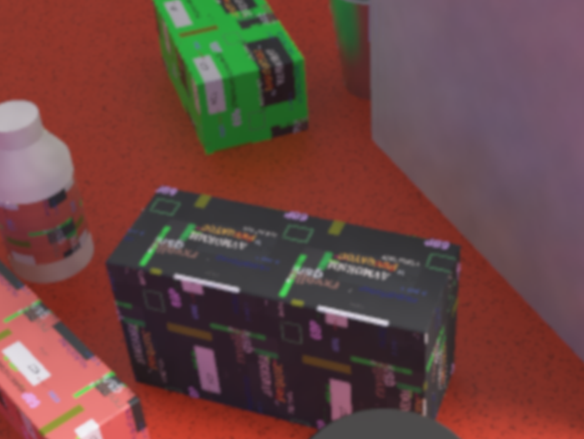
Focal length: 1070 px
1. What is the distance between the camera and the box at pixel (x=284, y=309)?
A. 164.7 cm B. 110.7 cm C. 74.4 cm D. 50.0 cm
D
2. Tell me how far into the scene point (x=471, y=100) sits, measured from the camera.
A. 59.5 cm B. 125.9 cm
A
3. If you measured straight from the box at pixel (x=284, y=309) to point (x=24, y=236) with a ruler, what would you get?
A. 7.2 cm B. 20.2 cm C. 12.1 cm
B
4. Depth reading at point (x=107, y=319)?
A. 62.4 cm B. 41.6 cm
A
